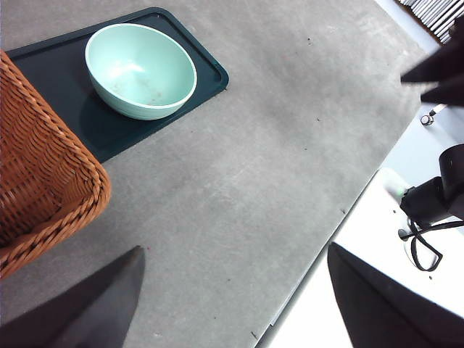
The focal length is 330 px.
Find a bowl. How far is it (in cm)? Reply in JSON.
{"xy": [141, 70], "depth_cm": 42.4}
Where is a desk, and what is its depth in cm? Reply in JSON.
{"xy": [254, 167], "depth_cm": 44.4}
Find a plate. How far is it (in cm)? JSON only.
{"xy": [50, 65], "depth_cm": 38.4}
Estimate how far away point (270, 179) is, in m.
0.45
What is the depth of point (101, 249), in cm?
32.0
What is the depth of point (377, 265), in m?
0.45
